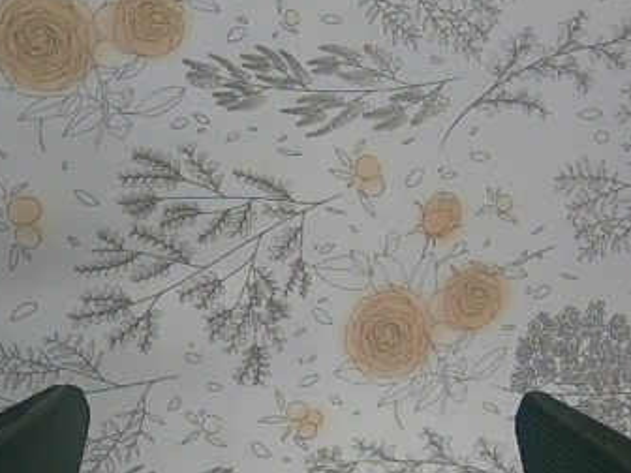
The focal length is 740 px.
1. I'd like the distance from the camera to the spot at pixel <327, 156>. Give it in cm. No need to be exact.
31
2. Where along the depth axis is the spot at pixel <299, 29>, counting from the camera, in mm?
308
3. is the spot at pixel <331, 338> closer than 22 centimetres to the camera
No
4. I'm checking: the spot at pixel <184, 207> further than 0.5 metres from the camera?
No
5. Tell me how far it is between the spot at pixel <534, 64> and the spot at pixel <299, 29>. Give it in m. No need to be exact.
0.10
